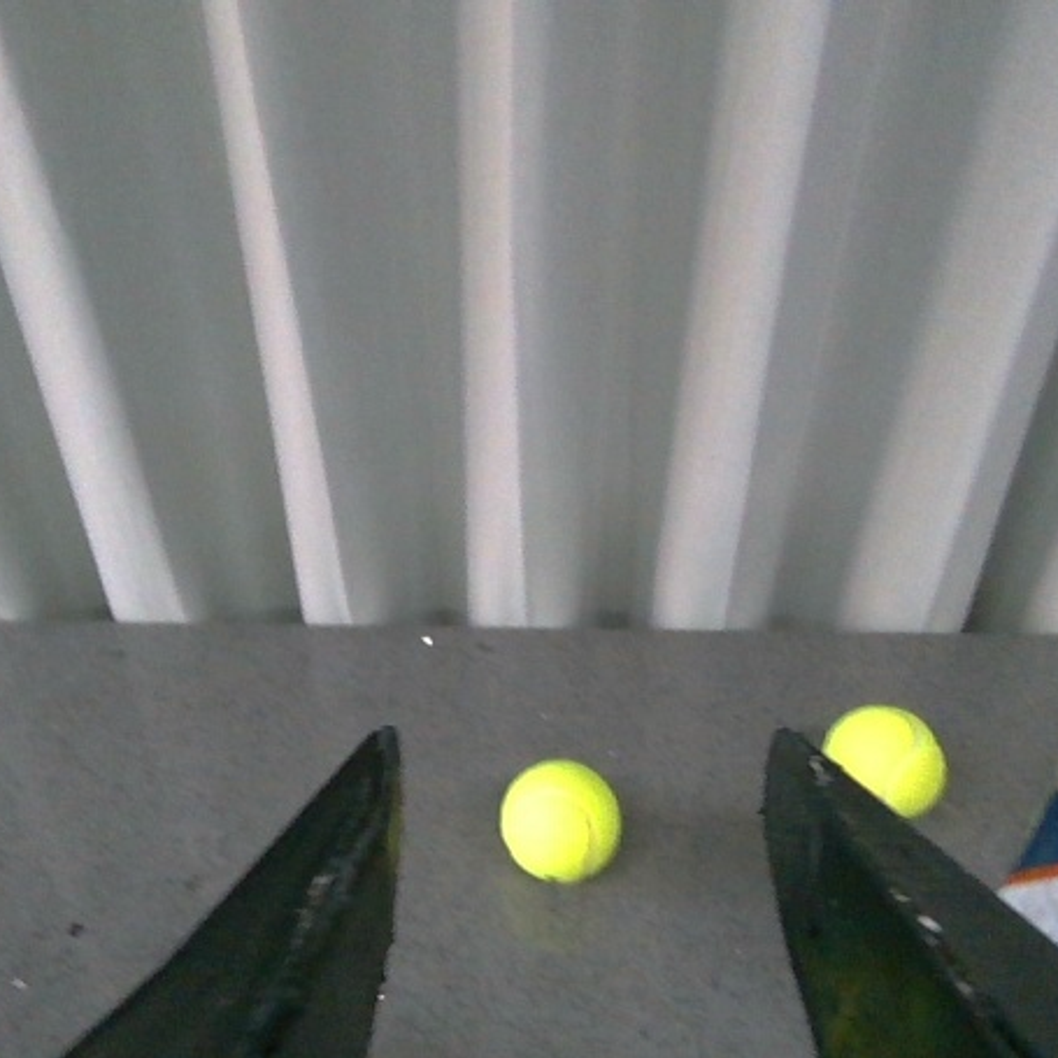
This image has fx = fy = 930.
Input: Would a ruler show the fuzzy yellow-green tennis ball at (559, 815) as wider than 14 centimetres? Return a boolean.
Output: false
